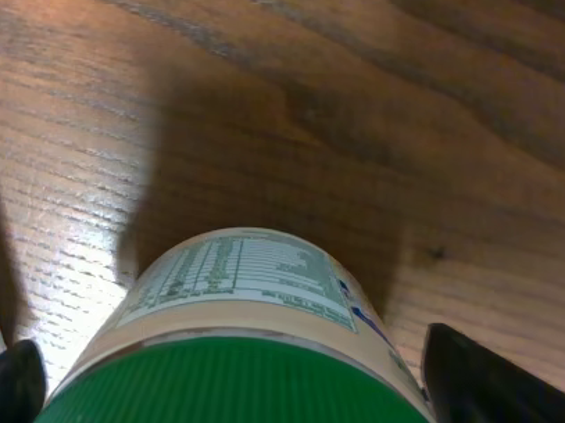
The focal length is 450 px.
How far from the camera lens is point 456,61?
0.363 ft

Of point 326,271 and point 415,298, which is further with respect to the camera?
point 415,298

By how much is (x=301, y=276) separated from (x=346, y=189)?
0.037m

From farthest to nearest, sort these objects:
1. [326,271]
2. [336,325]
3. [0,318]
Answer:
[0,318] → [326,271] → [336,325]

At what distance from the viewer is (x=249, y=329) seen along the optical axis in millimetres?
62

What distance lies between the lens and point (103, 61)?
0.106 m

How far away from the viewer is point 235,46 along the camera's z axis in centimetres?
10.7

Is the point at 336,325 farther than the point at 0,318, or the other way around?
the point at 0,318

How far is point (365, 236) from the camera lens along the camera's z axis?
0.389ft

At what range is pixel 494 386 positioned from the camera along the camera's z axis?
3.10 inches

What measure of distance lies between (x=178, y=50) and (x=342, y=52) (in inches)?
1.55

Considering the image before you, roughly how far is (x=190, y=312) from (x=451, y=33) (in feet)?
0.290

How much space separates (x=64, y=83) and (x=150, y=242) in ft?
0.150

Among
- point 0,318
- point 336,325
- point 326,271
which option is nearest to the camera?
point 336,325

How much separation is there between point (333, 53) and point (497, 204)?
5.5 cm

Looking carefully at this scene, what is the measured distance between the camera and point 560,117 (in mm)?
115

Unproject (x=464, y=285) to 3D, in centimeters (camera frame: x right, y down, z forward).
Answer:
(4.6, 1.9, 12.3)

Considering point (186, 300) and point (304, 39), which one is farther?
point (304, 39)

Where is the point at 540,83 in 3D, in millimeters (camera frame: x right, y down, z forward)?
(60, -30, 113)

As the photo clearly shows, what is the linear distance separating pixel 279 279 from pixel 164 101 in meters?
0.057

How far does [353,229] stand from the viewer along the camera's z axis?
0.118 m

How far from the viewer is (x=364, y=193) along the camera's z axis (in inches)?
4.58

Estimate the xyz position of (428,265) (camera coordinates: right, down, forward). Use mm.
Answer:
(37, 14, 121)
